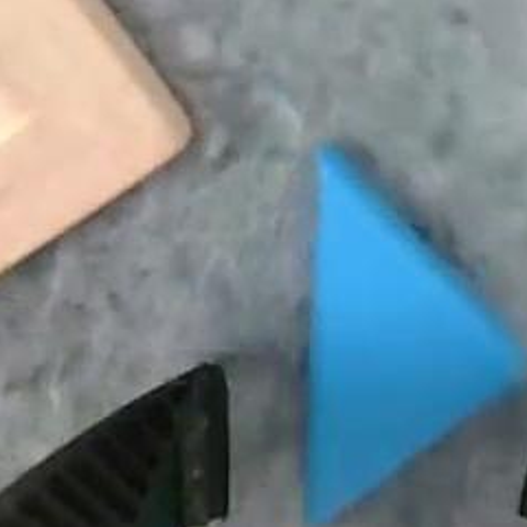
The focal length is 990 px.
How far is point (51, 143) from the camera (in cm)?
10.1
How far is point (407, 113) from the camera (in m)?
0.111
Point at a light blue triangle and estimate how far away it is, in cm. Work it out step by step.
Location: (391, 337)
Edges: (309, 334), (517, 339)
Apparent span = √((517 − 309)² + (339 − 334)²) = 208 px
True span ≈ 2.5 cm
Distance from the camera = focal length × true span ÷ apparent span = 990 × 2.5 ÷ 208 = 11.9 cm
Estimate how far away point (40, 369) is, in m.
0.122
